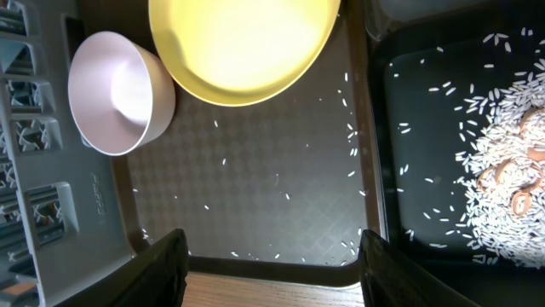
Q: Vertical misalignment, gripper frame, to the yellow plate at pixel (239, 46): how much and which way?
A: Up: 5.4 cm.
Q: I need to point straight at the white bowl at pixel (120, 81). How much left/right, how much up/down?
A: Left: 17.5 cm, up: 1.4 cm.
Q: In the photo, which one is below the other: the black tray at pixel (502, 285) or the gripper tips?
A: The black tray at pixel (502, 285).
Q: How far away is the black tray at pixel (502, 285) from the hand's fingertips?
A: About 20.6 cm.
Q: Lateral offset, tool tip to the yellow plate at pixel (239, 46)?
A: Left: 3.0 cm.
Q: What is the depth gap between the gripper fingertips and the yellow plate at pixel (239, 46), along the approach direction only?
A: About 20.2 cm.
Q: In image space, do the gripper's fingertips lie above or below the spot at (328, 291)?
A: Above.
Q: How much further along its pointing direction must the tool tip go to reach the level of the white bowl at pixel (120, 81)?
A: About 25.0 cm.
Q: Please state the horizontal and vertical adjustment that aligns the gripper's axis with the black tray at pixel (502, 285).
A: Right: 16.8 cm, down: 9.8 cm.
